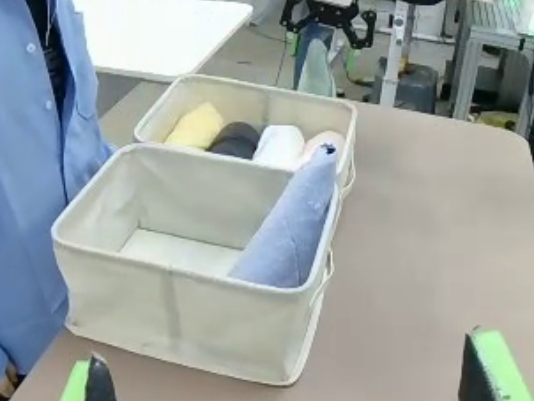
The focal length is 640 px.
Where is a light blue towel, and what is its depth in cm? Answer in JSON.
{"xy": [280, 253], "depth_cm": 68.5}
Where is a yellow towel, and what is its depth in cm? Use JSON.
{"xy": [197, 129], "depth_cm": 97.5}
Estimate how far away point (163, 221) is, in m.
0.874
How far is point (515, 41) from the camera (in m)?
2.454
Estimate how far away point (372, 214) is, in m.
0.946
